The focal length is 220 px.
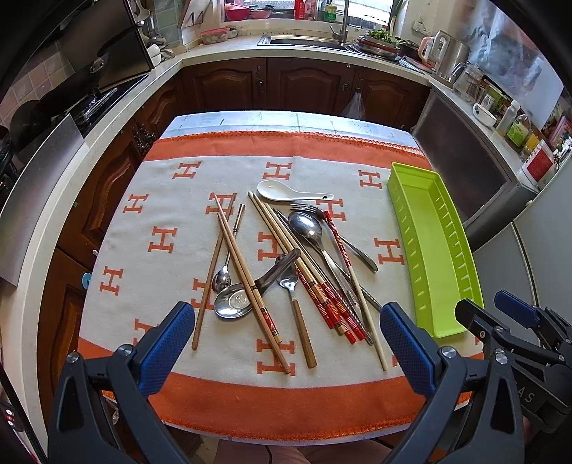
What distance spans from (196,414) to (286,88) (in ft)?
3.414

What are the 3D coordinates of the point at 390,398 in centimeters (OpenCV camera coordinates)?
(13.5, 20.2, 20.5)

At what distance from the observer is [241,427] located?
7.34 inches

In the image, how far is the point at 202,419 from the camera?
0.187m

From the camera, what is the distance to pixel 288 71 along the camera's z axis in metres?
0.694

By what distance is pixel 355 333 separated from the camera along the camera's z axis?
249 millimetres

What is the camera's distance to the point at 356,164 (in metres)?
0.399

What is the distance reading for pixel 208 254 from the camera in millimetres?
295

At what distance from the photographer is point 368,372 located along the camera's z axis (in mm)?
225

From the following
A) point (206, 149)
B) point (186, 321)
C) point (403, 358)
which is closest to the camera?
point (403, 358)

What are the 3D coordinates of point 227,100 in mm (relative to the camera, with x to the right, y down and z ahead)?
(-247, -619, 789)

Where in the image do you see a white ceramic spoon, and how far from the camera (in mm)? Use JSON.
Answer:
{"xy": [286, 190], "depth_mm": 346}

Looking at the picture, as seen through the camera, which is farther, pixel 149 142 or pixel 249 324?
pixel 149 142

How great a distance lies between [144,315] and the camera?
24.5 cm

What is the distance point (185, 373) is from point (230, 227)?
8.42 inches

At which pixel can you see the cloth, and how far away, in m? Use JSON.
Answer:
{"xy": [200, 392], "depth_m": 0.205}

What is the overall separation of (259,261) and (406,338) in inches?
9.16

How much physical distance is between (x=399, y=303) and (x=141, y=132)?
0.749 meters

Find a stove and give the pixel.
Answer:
(89, 104)

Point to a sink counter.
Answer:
[304,39]

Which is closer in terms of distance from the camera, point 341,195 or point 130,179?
point 341,195
